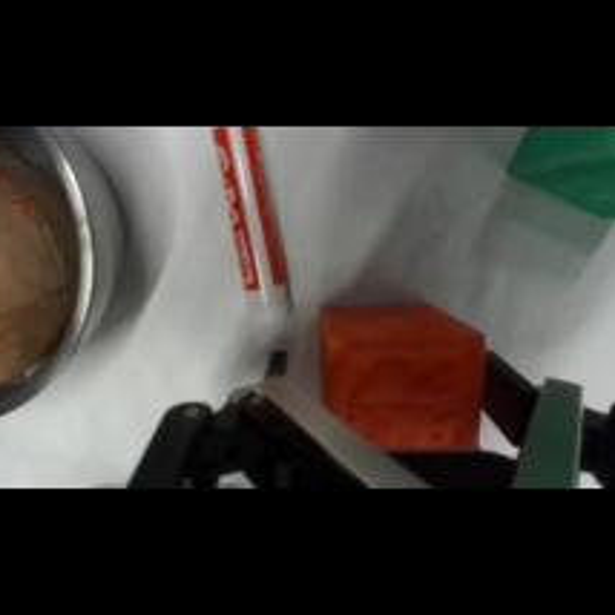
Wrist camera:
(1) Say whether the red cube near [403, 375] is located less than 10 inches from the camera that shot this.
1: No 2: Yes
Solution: 2: Yes
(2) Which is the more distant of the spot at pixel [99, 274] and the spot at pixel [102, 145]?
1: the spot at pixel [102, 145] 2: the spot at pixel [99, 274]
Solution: 1: the spot at pixel [102, 145]
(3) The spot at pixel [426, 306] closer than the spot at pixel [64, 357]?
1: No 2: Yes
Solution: 1: No
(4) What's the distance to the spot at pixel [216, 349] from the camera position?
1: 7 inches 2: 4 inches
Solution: 1: 7 inches
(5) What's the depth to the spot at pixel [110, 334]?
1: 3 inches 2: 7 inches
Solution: 2: 7 inches
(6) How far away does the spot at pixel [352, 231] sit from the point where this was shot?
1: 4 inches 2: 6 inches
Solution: 2: 6 inches
